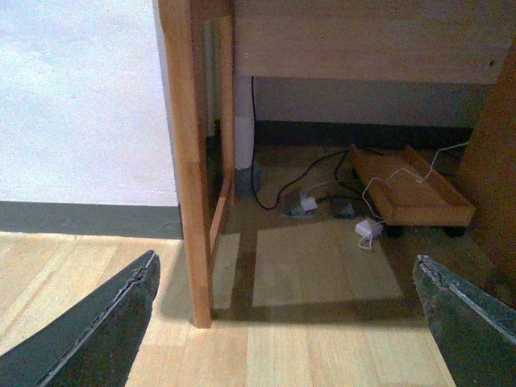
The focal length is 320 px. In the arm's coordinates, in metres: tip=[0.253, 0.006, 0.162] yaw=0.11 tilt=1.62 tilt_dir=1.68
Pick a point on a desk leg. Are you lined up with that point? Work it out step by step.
Desk leg: pixel (189, 161)
Where the gripper would land if lowered vertically: below the image
Error right in the image ~ -0.104 m
Error up in the image ~ 0.360 m
Image right, in the arm's axes = (cos(yaw), sin(yaw)) = (cos(0.11), sin(0.11)) = (0.994, 0.110)
Image up, in the arm's axes = (-sin(yaw), cos(yaw)) = (-0.110, 0.994)
Move = error right * image right + error up * image up = -0.104 * (0.994, 0.110) + 0.360 * (-0.110, 0.994) = (-0.143, 0.346) m
New position = tip + move = (0.253, 0.006) + (-0.143, 0.346) = (0.110, 0.352) m
Distance to move = sqrt((-0.143)**2 + 0.346**2) = 0.374 m
Lined up (within 0.02 m)? 0.374 >= 0.02, so no
